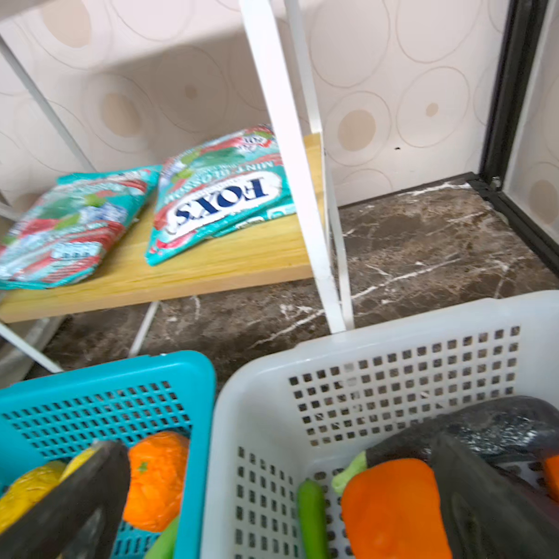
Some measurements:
Prompt: If this photo were mirrored left to right, would the yellow fruit @ <37, 482> end up on the left half?
Response: no

Prompt: Reading the picture like a line of English text, which of the yellow fruit @ <37, 482> or the eggplant @ <516, 427> would you reach first?
Response: the yellow fruit

Prompt: If the orange round fruit @ <159, 455> were nudged slightly to the right in the image, would the gap between it and the eggplant @ <516, 427> in the photo shrink?
Response: yes

